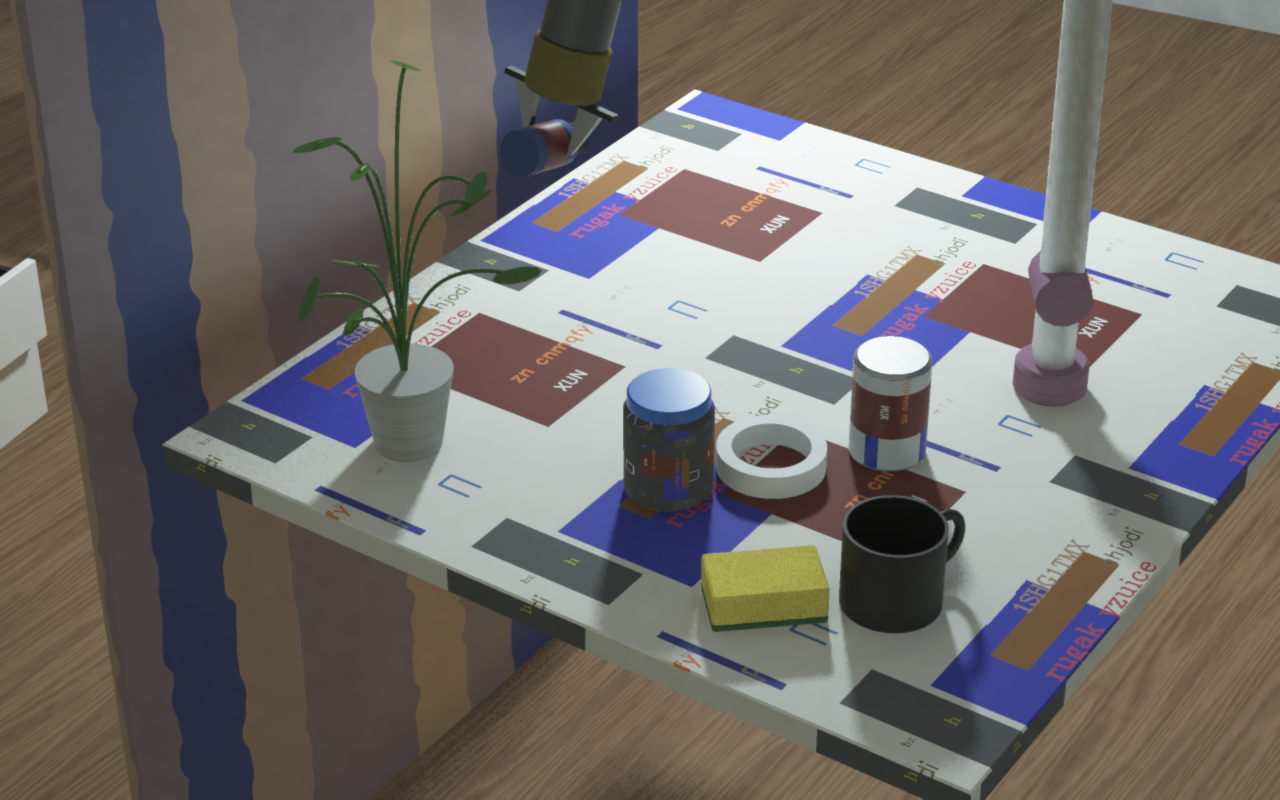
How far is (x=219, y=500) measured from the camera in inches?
104.18

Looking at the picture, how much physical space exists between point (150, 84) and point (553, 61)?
1.303ft

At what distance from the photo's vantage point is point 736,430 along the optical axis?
2.365m

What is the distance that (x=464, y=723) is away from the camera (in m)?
3.217

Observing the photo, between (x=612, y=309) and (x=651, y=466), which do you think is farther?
(x=612, y=309)

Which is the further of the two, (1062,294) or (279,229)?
(279,229)

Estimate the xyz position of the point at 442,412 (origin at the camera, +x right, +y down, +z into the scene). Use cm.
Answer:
(-18.7, 1.2, 234.9)

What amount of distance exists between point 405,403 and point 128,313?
0.319 metres

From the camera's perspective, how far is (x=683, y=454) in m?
2.255

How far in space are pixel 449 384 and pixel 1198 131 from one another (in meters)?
2.631

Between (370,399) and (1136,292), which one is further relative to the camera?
(1136,292)

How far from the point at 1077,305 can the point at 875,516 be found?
35.1 centimetres

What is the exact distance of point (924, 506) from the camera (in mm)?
2165

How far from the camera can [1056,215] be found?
2.344m

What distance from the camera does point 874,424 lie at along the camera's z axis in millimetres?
2319

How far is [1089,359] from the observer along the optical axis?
99.00 inches

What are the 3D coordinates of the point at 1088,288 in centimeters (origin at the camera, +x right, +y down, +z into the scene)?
(42.9, -10.7, 237.1)
